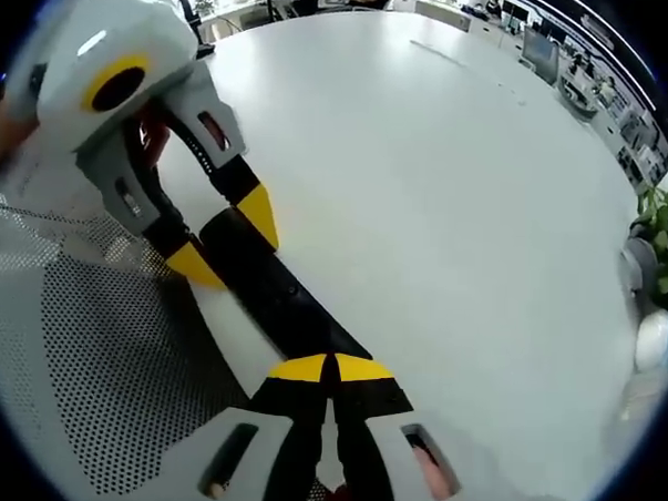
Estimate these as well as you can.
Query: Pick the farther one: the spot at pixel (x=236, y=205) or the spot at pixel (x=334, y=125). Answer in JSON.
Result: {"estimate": "spot at pixel (x=334, y=125)"}
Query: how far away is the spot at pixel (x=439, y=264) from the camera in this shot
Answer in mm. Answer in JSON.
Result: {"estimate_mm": 163}
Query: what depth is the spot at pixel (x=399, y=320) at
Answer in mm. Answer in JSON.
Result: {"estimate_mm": 148}
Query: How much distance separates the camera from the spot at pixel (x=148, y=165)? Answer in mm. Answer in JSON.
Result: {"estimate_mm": 106}
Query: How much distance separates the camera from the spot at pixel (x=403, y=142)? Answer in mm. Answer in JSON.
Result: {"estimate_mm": 213}
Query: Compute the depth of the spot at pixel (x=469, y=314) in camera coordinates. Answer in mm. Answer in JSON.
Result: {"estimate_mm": 147}
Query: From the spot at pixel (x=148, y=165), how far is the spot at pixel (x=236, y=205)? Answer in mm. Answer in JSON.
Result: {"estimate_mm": 68}
